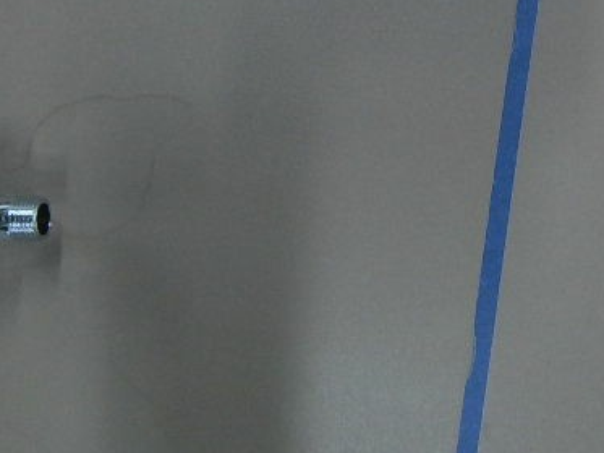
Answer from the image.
Estimate how far from the lens pixel (204, 436) is. Answer in inches.
Answer:
14.8
Give me the depth of pixel (128, 356). Answer in inches.
Answer:
14.8
Looking at this photo, what's the depth of pixel (442, 214) in inches?
Answer:
14.1
need distance pixel (33, 337) to pixel (442, 214)
Answer in inches.
Answer:
8.2
